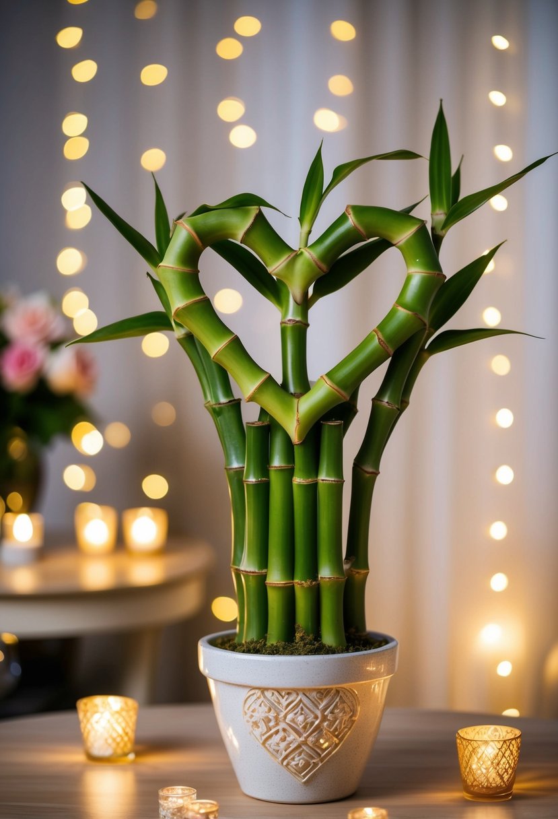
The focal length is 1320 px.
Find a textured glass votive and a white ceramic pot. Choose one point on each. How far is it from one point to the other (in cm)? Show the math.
Textured glass votive: at (489, 761), depth ≈ 87.3 cm
White ceramic pot: at (298, 717), depth ≈ 84.8 cm
Difference in the image plane ≈ 13.1 cm
Depth difference = 87.3 − 84.8 = 2.5 cm
Total distance = √(difference in the image plane² + depth difference²) = √(13.1² + 2.5²) = 13.3 cm
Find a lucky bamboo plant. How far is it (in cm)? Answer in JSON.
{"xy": [300, 408], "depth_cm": 86.5}
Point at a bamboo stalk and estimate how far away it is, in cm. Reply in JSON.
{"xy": [330, 533], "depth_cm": 87.6}
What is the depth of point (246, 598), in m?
0.893
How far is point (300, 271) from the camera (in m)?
0.877
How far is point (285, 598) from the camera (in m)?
0.875
